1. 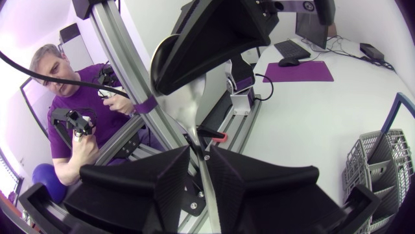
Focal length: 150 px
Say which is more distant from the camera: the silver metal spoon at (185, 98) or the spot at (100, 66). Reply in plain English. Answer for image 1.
Probably the spot at (100, 66).
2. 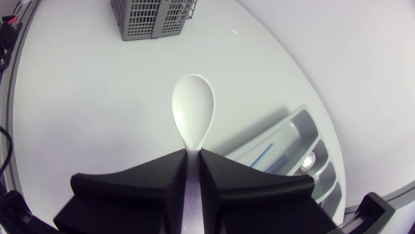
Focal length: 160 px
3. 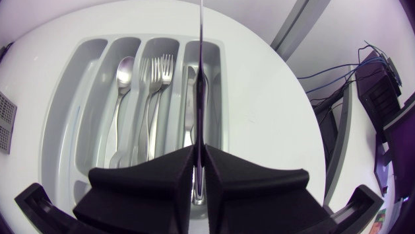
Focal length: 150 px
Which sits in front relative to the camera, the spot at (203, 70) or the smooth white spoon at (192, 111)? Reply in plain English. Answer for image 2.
It's the smooth white spoon at (192, 111).
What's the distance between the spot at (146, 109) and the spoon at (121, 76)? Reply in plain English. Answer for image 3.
Just about 7.9 cm.
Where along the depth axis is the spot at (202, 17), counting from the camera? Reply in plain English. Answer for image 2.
Looks like 45.3 cm.
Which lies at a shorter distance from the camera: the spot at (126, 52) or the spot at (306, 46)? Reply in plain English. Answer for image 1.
Should be the spot at (126, 52).
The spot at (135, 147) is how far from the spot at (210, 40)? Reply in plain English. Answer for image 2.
Straight line: 33.1 cm.
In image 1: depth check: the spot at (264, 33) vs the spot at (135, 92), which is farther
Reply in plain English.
It would be the spot at (135, 92).
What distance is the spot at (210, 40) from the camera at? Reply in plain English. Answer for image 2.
The depth is 40.3 cm.
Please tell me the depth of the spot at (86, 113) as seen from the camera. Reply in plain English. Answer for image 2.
The camera is 20.0 cm from the spot at (86, 113).
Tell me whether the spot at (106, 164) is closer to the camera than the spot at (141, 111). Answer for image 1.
No
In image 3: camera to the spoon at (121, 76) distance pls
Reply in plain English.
The depth is 21.9 cm.
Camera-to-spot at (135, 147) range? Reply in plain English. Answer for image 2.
Roughly 21.5 cm.
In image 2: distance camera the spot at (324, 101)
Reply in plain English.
Approximately 56.9 cm.
